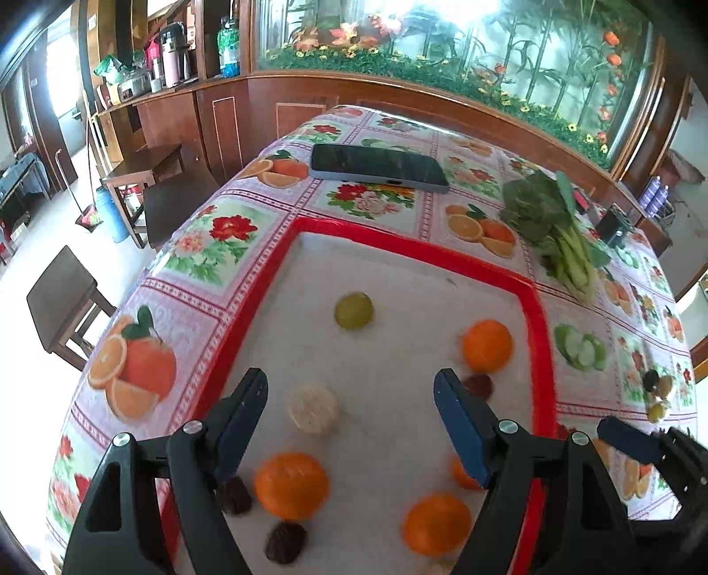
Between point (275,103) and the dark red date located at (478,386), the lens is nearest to the dark red date located at (478,386).
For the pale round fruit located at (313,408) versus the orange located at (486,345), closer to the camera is the pale round fruit.
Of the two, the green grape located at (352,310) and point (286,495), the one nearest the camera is point (286,495).
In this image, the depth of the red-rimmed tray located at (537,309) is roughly 177 mm.
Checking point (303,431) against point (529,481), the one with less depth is point (529,481).
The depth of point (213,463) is 61 mm.
